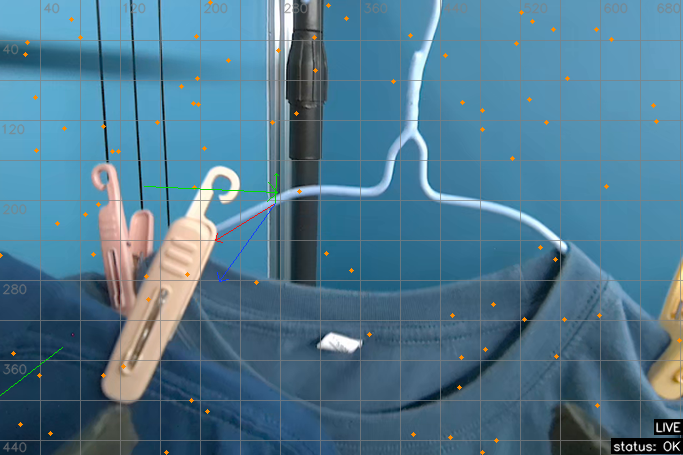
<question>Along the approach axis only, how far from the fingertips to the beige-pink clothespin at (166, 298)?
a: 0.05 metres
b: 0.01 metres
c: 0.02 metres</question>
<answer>a</answer>
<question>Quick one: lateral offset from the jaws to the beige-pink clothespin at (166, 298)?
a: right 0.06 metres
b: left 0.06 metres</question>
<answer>b</answer>
